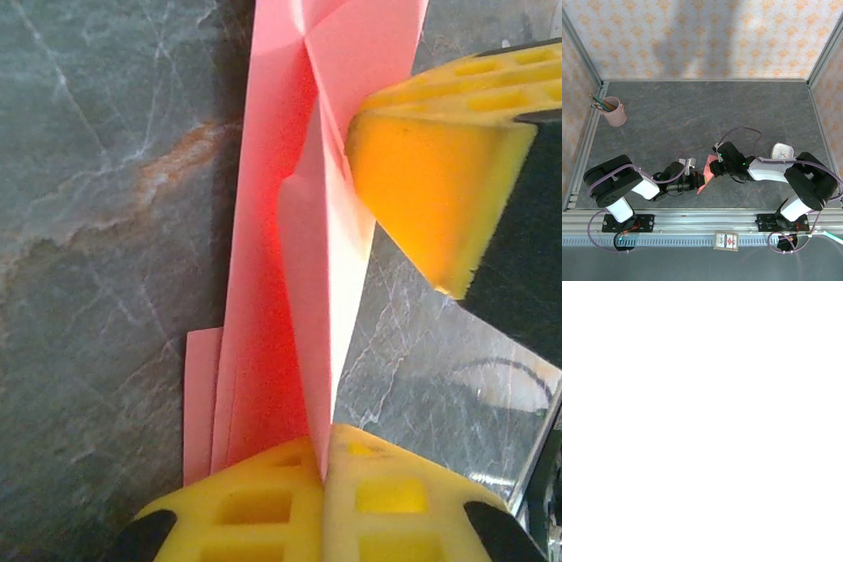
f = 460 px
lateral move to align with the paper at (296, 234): 7 mm left
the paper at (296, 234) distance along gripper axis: 12 mm
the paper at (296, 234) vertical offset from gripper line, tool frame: 43 mm up
